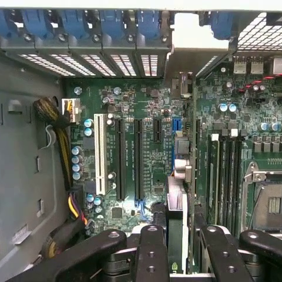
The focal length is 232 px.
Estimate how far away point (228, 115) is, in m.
0.255
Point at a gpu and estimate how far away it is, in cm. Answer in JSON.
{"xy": [177, 193], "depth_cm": 13.8}
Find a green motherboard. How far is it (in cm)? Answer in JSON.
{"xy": [153, 112], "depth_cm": 25.2}
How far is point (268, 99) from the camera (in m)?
0.252
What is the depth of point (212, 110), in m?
0.254
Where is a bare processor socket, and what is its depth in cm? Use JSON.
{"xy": [276, 202], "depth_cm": 26.8}
